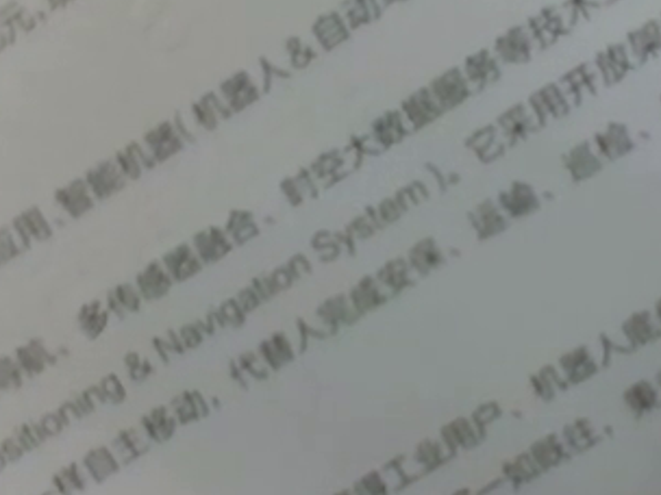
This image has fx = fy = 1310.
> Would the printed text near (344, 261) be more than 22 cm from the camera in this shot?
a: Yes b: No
b
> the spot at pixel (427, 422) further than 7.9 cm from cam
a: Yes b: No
a
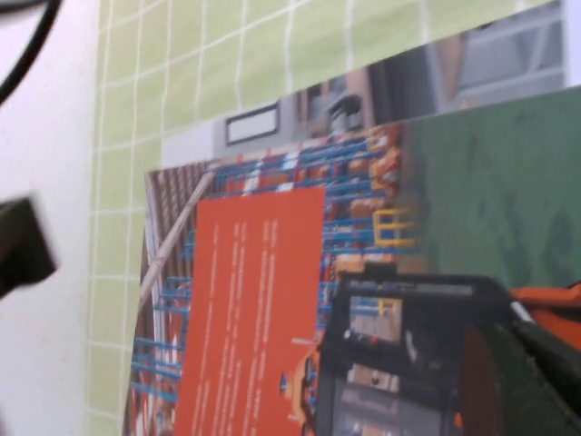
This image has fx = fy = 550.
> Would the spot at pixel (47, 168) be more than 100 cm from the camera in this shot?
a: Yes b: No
b
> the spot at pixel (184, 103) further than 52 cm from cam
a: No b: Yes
a
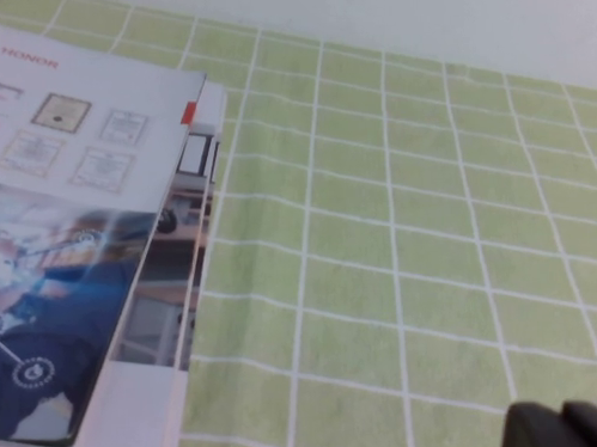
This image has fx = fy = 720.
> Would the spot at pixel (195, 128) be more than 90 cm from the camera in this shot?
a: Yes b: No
b
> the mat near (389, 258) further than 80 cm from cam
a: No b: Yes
a
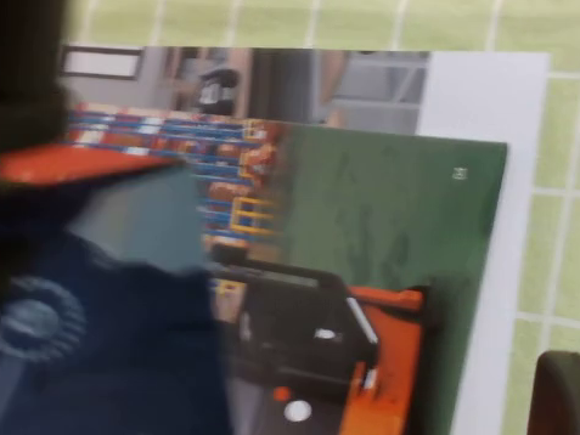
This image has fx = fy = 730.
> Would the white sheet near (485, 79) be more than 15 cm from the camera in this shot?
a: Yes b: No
a
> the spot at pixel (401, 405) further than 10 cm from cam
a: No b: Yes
b
